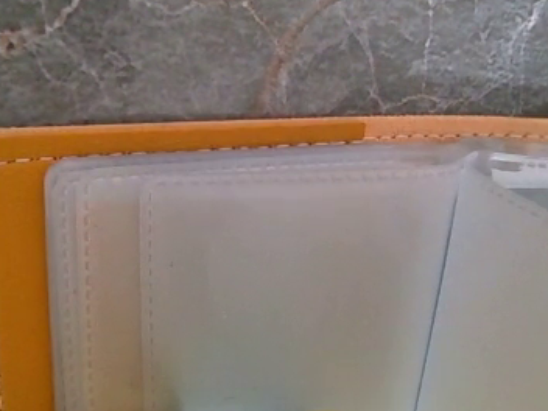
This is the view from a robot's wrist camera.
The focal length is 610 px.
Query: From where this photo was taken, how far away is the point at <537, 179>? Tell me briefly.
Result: 9.8 cm.
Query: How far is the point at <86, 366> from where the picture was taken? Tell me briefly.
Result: It's about 8.3 cm away.
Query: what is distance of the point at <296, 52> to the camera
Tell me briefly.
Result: Roughly 9.0 cm from the viewpoint.
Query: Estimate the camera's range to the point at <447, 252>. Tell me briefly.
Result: The point at <447, 252> sits about 9.4 cm away.
